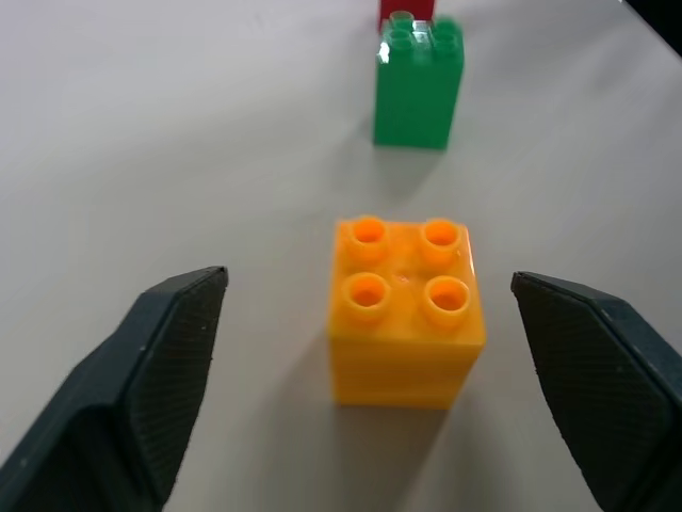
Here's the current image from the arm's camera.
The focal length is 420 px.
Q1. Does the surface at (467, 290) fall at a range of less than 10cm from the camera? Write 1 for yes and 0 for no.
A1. 1

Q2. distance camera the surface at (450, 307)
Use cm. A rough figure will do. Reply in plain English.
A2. The distance between the lens and the surface at (450, 307) is 9cm.

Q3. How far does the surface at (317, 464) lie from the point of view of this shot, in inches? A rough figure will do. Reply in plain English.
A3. The surface at (317, 464) is at a depth of 4in.

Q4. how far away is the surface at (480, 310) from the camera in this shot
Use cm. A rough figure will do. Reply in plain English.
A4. The camera is separated from the surface at (480, 310) by 8cm.

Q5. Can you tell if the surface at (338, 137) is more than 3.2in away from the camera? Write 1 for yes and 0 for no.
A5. 1

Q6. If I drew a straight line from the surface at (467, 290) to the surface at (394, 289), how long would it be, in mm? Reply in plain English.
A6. A straight line from the surface at (467, 290) to the surface at (394, 289) would be 16mm long.

